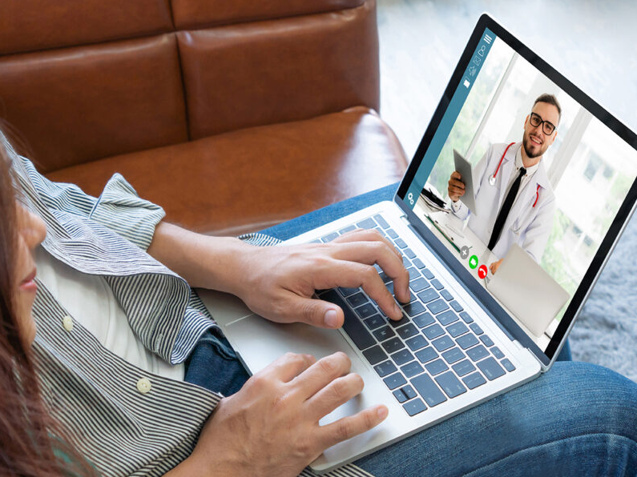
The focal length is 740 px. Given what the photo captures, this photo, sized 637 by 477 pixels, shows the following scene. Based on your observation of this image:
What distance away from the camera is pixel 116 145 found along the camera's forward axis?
1405 millimetres

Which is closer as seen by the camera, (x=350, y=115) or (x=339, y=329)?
(x=339, y=329)

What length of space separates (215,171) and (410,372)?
63 cm

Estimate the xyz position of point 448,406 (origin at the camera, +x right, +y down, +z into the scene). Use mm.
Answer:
(141, 182, 812)

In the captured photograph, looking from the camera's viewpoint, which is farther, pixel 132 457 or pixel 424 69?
pixel 424 69

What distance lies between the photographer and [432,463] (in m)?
0.79

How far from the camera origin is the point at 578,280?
797 mm

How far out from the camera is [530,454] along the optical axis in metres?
0.80

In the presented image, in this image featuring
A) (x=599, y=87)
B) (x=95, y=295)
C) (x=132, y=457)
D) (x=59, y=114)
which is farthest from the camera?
(x=599, y=87)

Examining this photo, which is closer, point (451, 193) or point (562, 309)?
point (562, 309)

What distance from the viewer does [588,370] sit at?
2.82 feet

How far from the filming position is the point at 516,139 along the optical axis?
0.86 meters

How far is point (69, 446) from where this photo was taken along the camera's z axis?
2.09 ft

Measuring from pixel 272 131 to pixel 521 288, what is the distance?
0.70 m

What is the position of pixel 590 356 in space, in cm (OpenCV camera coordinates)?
(56, 24, 154)

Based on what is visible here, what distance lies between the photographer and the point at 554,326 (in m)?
0.82

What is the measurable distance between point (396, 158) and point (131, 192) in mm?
507

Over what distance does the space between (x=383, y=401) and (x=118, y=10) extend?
871 mm

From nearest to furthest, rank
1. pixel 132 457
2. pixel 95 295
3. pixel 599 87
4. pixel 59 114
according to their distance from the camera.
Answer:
pixel 132 457 < pixel 95 295 < pixel 59 114 < pixel 599 87

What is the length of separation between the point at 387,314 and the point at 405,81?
5.07 feet

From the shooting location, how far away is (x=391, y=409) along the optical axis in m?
0.82

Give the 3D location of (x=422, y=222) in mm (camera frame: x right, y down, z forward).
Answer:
(142, -23, 1017)

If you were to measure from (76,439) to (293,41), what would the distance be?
2.99 feet
